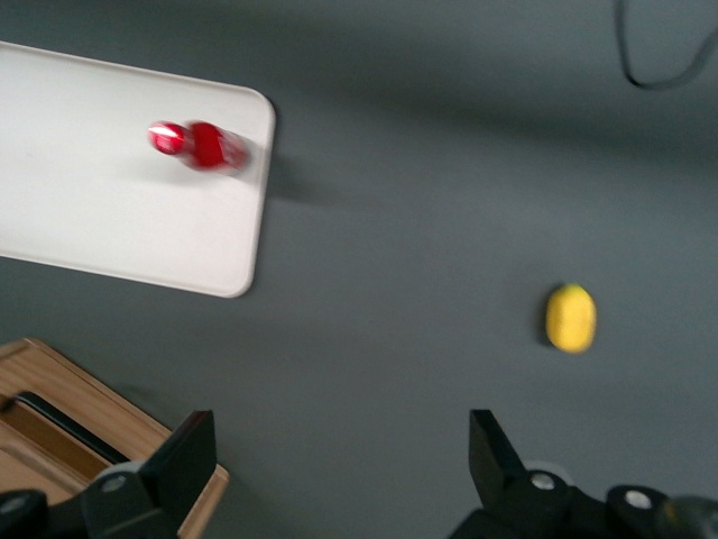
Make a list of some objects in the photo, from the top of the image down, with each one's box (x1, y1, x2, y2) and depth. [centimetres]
white tray: [0, 42, 275, 296]; 55.1 cm
red bottle: [148, 121, 249, 174]; 41.6 cm
yellow lemon: [546, 284, 597, 354]; 53.7 cm
wooden box: [0, 339, 229, 539]; 44.9 cm

